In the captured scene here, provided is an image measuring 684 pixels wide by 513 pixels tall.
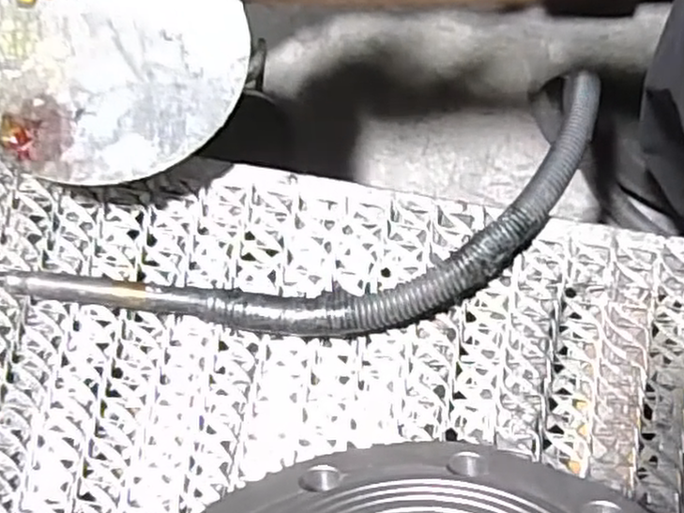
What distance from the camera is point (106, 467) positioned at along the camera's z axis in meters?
0.428

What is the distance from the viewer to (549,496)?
0.294m

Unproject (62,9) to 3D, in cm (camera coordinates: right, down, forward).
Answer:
(-16.6, -14.7, 46.7)

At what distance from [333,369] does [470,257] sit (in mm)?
107

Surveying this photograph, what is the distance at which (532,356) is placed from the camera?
416 mm

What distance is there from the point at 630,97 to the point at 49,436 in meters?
0.542

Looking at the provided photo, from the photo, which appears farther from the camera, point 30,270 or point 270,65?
point 270,65

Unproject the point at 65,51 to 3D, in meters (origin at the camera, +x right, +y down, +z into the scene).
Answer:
(-0.161, -0.120, 0.457)

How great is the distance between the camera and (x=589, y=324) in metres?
0.418

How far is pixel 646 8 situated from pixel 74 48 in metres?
0.539

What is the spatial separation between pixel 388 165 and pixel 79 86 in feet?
1.003

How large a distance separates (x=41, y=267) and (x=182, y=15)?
178 millimetres

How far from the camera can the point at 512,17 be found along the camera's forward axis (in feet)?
2.351

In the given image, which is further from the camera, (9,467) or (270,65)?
(270,65)

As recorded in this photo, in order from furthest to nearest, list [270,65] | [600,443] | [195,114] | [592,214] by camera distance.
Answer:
[270,65] > [592,214] > [195,114] > [600,443]

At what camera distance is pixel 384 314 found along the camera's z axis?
1.351 ft

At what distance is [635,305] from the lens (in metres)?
0.417

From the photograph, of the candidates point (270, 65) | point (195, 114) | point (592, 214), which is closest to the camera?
point (195, 114)

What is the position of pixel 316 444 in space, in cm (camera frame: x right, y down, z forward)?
(-1.5, 11.1, 41.7)

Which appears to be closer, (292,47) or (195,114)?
(195,114)

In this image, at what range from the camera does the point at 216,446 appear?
16.74 inches

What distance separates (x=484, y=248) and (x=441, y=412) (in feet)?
0.331

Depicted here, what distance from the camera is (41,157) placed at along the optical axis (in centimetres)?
43.9
